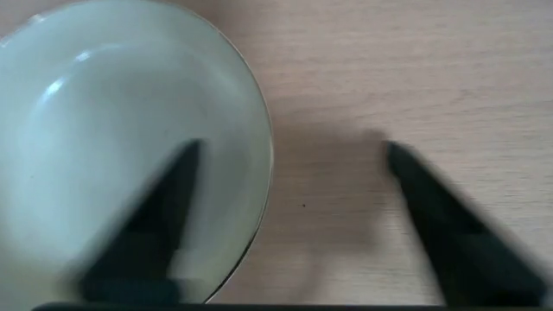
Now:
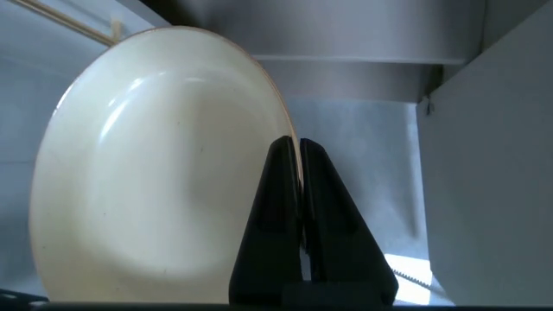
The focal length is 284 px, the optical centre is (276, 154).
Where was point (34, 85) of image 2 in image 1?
out of view
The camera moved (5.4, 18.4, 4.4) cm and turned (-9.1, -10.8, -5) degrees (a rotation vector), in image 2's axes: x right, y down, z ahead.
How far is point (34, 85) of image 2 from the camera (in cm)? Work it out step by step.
In image 1: out of view, so can't triangulate
Depth ≈ 60.2 cm
